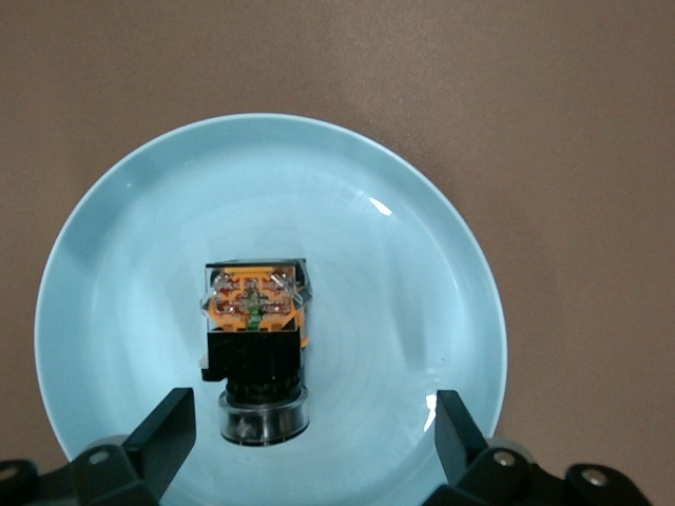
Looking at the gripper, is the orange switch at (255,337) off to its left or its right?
Left for the orange switch at (255,337).

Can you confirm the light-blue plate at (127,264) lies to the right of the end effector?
no

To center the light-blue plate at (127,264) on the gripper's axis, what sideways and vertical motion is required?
Move 82 millimetres to the left and 58 millimetres up.

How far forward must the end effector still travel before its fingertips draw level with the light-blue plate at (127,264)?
17 millimetres in the pointing direction.

